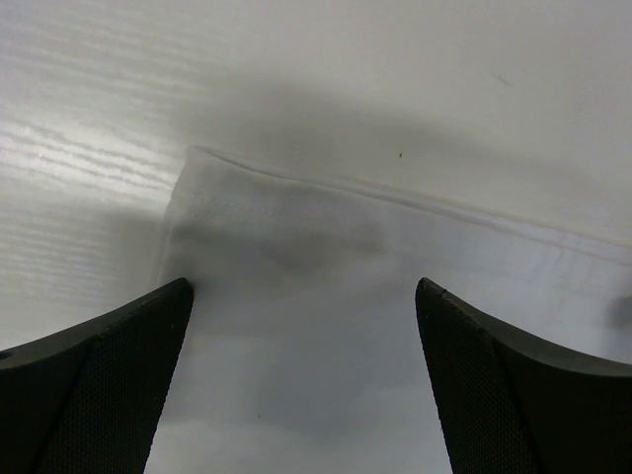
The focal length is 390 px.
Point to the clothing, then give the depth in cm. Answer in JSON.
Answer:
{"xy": [296, 237], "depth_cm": 16.0}

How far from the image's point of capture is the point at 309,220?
0.524 feet

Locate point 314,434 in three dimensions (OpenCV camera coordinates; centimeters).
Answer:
(-0.1, 9.0, 17.8)

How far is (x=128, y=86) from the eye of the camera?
0.135 meters

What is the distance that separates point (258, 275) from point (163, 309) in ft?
0.149

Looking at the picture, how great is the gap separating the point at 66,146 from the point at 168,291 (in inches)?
2.49

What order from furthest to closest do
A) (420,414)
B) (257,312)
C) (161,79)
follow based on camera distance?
(420,414) > (257,312) > (161,79)

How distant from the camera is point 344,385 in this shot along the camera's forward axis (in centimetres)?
17.8

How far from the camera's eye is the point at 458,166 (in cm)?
17.2

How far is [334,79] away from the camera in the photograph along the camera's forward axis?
15.2 cm

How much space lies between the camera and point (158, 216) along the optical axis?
145 millimetres

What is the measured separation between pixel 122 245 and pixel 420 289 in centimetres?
11.0

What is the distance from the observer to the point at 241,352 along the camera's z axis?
16.2 centimetres

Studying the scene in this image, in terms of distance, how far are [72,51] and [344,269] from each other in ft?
0.416

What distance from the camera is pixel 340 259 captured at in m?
0.166

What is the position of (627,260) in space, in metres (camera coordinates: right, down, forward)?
(0.169, 0.011, 0.208)

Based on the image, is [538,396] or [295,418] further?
[295,418]

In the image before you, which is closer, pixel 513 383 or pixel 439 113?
pixel 513 383
